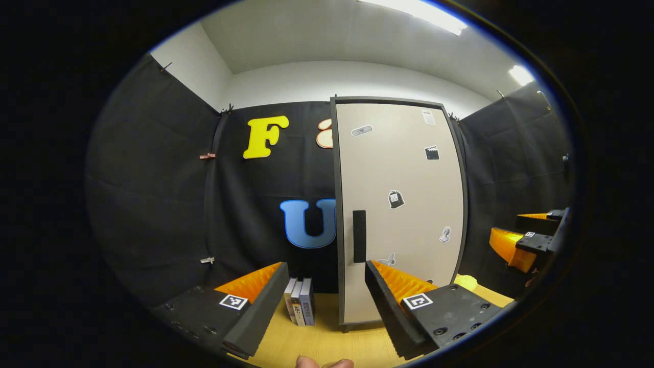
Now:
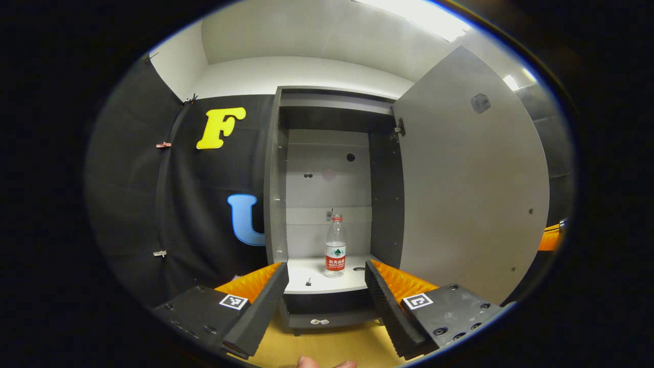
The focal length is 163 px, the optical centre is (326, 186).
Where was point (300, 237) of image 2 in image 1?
hidden
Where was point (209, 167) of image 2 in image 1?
[258, 175]
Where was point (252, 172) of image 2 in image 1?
[303, 178]
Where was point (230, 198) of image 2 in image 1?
[282, 204]
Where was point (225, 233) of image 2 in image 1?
[278, 238]
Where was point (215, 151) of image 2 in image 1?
[263, 159]
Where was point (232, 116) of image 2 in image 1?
[276, 125]
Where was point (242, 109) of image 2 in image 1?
[284, 117]
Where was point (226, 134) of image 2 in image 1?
[272, 142]
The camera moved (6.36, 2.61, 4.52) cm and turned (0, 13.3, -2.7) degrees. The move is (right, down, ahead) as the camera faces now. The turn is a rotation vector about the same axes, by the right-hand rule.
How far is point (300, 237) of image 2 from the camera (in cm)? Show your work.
Match in image 1: hidden, so can't triangulate
Estimated depth: about 62.1 cm
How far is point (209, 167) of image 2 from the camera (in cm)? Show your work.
Match in image 1: (258, 175)
Lens distortion: too large to triangulate
Estimated depth: about 72.0 cm
